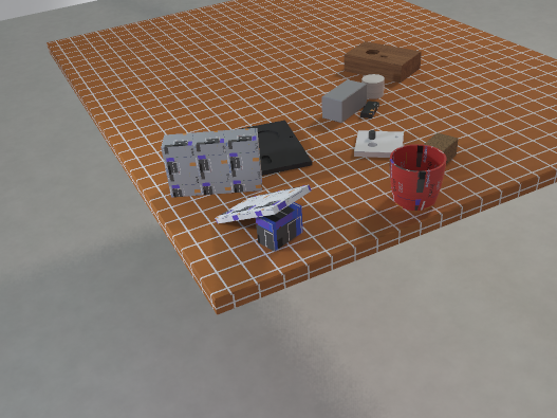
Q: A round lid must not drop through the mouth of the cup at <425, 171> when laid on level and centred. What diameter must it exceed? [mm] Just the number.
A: 79
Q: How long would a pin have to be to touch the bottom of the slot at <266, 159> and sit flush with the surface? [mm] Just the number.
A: 5
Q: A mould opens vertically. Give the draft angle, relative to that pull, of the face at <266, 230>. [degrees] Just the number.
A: 0
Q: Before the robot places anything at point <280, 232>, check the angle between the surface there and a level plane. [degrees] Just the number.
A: 90
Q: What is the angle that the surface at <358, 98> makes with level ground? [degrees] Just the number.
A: 90
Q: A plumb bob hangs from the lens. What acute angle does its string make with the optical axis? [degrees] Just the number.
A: 56
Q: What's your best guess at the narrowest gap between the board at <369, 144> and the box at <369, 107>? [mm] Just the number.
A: 71
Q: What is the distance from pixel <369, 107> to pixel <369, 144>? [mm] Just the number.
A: 147
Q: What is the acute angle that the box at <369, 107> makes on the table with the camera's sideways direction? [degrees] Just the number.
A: 68
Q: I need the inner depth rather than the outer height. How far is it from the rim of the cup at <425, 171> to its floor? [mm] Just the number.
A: 70
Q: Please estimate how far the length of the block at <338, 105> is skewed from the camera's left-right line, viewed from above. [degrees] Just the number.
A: 53
